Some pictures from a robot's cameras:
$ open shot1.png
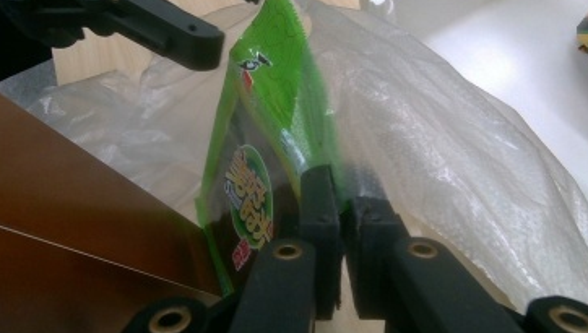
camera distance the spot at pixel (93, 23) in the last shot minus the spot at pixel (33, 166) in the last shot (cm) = 2.1
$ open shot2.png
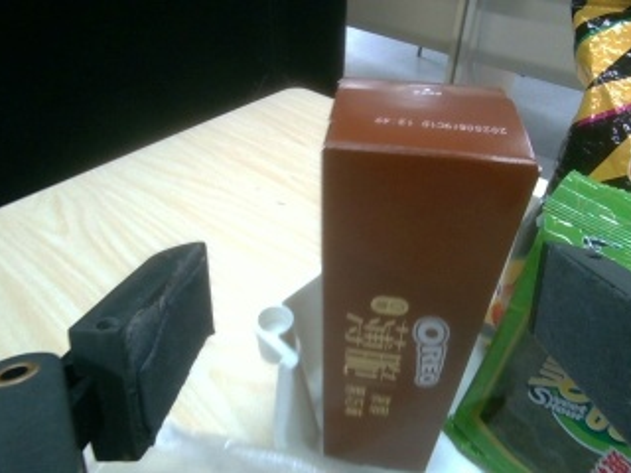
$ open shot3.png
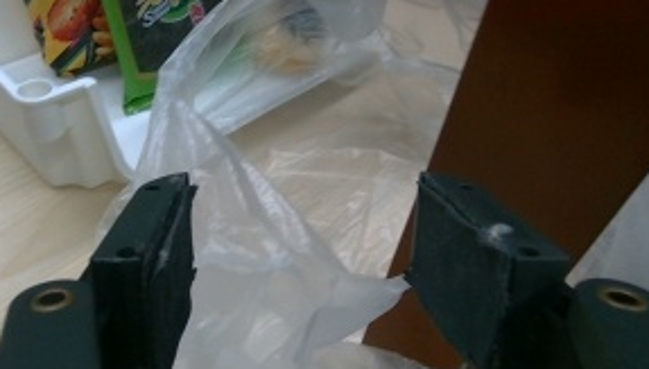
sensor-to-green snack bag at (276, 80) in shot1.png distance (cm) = 12.0
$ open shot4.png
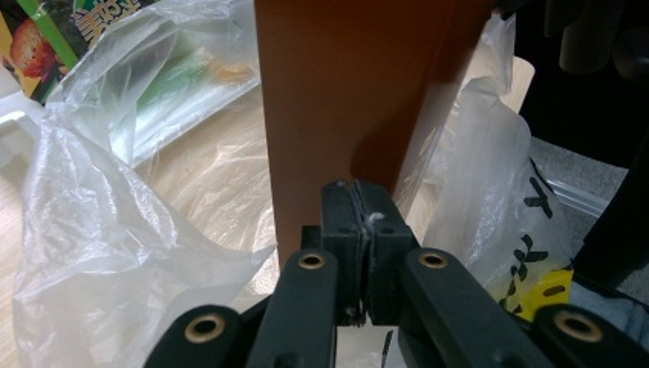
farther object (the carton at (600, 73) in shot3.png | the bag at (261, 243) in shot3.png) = bag
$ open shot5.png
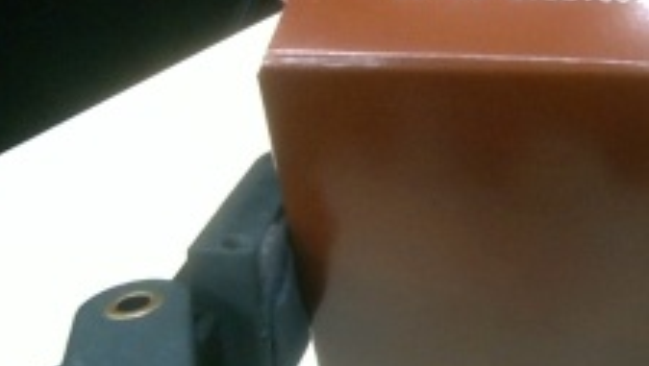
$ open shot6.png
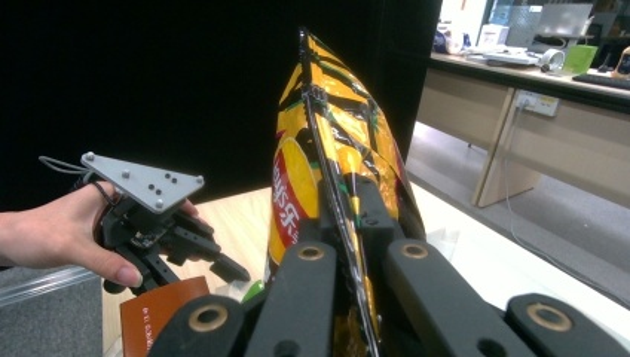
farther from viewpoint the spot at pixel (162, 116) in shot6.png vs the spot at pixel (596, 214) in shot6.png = spot at pixel (596, 214) in shot6.png
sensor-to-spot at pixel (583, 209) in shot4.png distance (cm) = 105.8
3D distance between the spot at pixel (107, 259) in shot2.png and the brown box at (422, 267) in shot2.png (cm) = 30.0
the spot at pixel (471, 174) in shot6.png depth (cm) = 220.6
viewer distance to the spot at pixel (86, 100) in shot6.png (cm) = 90.5
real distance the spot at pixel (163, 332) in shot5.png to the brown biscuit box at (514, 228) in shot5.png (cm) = 3.9
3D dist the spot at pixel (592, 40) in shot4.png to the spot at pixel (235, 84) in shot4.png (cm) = 25.9
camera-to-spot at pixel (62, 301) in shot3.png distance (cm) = 6.1
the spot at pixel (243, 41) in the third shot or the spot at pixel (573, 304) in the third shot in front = spot at pixel (573, 304) in the third shot
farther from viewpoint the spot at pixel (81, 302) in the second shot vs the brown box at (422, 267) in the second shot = spot at pixel (81, 302) in the second shot
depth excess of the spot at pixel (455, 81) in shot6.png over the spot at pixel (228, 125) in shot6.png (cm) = 62.2
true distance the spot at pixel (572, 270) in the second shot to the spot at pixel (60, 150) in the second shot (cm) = 114.6
